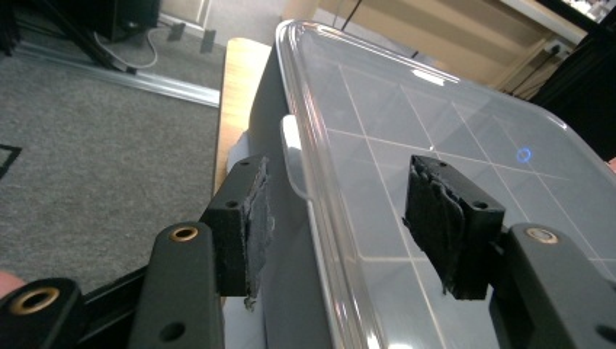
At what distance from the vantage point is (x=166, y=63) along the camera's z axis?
1.262m

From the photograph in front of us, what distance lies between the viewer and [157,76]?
1183 mm

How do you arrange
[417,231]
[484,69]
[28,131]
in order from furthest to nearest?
[484,69] → [28,131] → [417,231]

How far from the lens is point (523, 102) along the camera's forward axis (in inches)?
12.42

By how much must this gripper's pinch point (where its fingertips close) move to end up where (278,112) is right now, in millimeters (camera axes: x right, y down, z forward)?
(-25, -34, 55)

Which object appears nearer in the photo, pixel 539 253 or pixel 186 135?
pixel 539 253

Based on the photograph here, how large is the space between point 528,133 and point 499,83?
5.888ft

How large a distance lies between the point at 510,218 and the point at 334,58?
0.566ft

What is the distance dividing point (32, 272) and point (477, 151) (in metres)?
0.887

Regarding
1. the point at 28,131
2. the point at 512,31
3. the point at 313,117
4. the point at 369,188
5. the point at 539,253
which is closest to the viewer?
the point at 539,253

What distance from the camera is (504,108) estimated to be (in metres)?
0.304

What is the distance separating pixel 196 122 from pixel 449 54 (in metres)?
1.317

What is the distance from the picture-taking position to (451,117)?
0.264 m

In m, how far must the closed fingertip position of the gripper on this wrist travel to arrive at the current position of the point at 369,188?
0.075

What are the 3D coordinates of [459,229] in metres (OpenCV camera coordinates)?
(0.036, 0.013, 0.075)

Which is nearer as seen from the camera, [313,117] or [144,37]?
[313,117]

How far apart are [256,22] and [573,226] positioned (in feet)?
6.010

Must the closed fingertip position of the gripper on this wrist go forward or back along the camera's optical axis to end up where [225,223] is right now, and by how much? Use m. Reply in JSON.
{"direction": "back", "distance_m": 0.036}

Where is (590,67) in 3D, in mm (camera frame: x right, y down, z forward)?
(1154, -437, 1279)

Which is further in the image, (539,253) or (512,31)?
(512,31)

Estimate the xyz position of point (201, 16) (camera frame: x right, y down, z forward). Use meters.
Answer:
(-0.531, -0.786, 1.561)

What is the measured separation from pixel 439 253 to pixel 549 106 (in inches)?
69.28

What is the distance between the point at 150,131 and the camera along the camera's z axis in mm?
1038

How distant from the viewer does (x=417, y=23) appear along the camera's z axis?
1.466 meters

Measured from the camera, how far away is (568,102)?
1.380 m

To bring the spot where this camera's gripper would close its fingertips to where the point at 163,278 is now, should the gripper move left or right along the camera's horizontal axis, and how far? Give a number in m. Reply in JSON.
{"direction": "left", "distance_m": 0.036}

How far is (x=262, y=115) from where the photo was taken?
19.8cm
